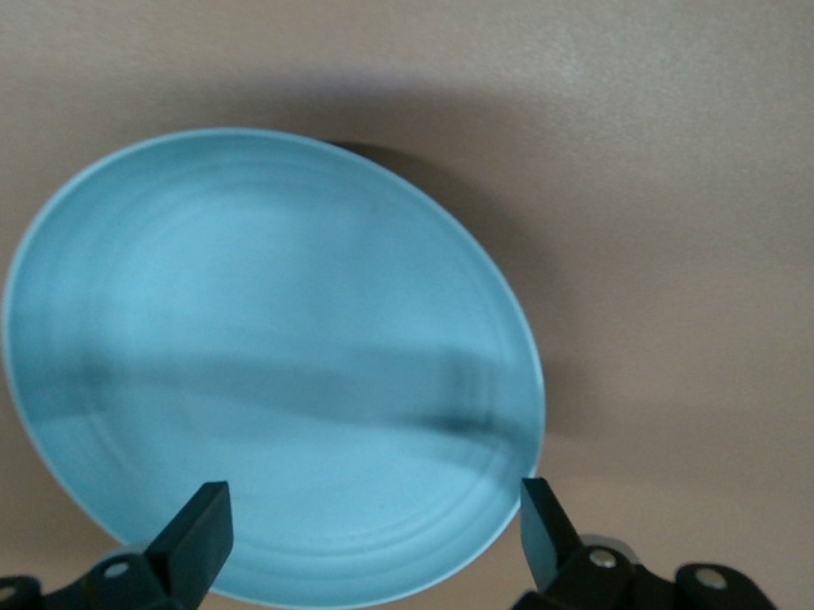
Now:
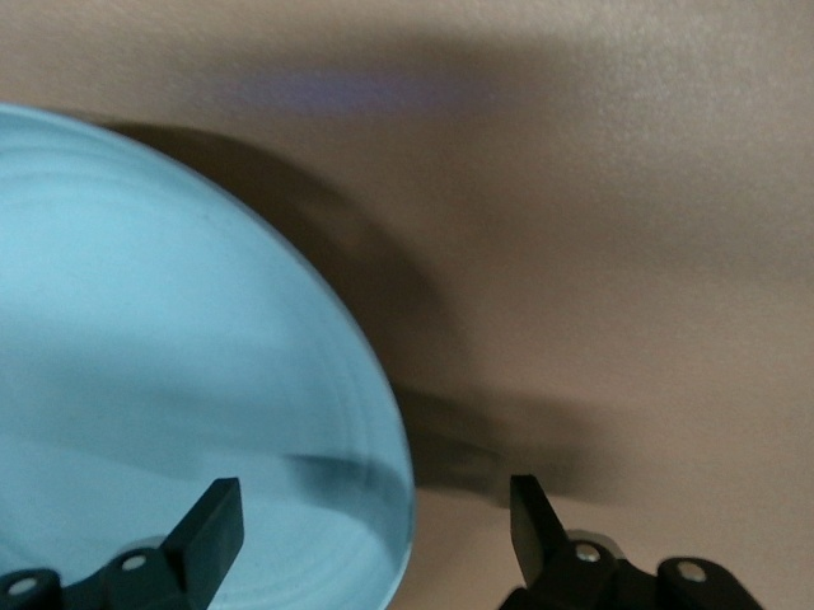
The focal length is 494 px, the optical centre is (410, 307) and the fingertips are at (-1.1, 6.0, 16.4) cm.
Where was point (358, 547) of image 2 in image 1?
[472, 484]
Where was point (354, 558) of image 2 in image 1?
[468, 495]
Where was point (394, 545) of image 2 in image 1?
[509, 481]
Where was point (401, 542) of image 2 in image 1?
[515, 477]
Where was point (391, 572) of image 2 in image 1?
[506, 504]
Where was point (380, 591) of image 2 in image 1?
[495, 521]
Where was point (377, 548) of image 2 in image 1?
[489, 485]
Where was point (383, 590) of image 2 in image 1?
[498, 519]
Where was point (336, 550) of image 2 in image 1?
[453, 489]
